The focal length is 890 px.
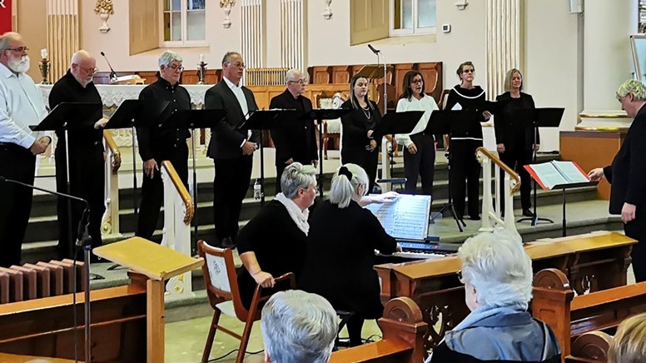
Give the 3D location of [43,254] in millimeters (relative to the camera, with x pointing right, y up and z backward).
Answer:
(-2029, -529, -6477)

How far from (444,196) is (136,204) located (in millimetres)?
3625

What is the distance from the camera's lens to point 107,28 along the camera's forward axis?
15.2 meters

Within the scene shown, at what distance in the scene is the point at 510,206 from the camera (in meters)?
7.76

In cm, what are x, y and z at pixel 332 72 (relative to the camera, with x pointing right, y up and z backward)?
(15, 166, -1351)

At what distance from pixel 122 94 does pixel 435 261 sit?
19.0 feet

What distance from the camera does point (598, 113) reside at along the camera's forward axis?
10.4 m

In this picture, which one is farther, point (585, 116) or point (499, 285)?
point (585, 116)

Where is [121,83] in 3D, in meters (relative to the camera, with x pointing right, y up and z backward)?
(-2.32, 1.12, -10.24)

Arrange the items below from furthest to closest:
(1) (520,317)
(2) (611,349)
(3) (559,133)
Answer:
(3) (559,133) > (1) (520,317) > (2) (611,349)

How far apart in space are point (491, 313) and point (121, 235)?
15.8ft

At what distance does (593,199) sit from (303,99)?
449 centimetres

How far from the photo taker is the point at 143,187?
21.1ft

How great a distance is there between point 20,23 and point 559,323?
13.0 m

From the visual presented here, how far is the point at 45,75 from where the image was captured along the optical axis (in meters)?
10.4

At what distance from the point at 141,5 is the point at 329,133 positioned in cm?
538

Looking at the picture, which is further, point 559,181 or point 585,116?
point 585,116

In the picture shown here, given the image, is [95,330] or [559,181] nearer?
[95,330]

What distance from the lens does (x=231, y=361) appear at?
5.03 m

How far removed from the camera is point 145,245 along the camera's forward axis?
147 inches

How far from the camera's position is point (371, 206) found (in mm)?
5697

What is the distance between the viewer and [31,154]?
5.69 m

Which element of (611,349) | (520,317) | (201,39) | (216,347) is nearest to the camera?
(611,349)
